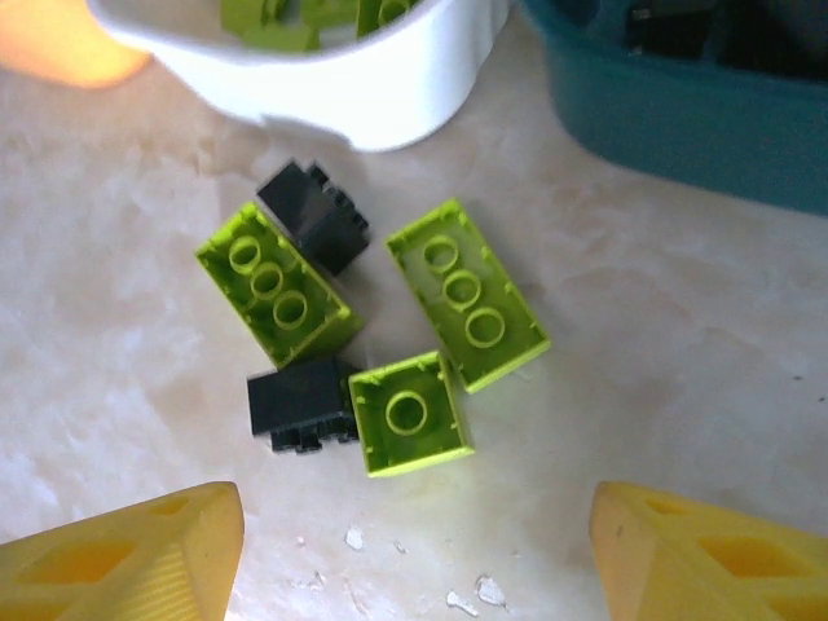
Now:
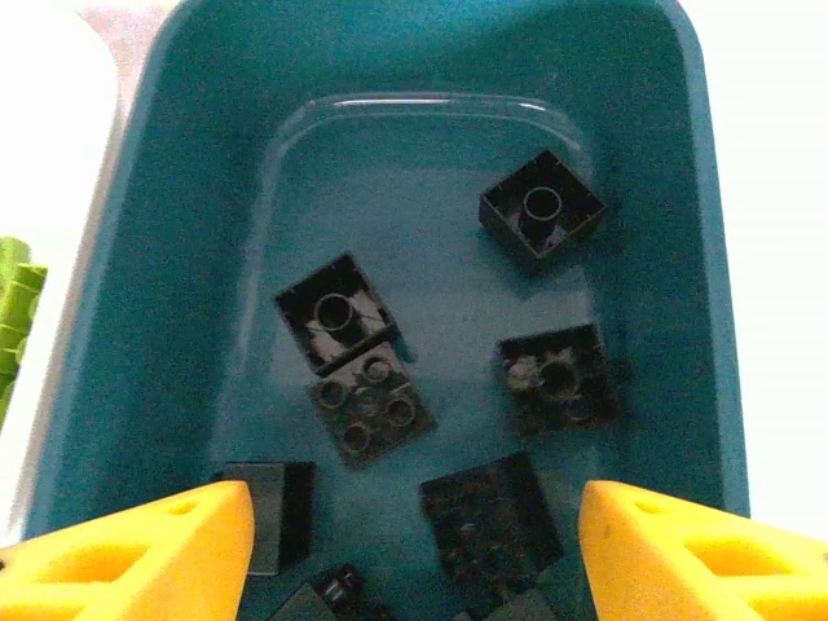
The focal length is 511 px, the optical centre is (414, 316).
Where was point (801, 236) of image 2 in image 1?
out of view
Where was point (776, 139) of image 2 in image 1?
out of view
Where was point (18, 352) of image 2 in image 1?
out of view
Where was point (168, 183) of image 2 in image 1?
out of view
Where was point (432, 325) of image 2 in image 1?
out of view
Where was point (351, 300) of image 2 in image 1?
out of view
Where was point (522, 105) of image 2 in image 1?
out of view
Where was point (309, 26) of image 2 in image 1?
out of view
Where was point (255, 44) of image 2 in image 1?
out of view
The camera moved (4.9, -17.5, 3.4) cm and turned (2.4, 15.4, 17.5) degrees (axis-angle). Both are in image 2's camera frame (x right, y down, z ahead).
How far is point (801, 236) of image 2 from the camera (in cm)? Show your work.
Match in image 1: out of view, so can't triangulate
Depth ≈ 19.1 cm
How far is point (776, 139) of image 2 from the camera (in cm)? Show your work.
Match in image 1: out of view, so can't triangulate
Depth ≈ 20.3 cm
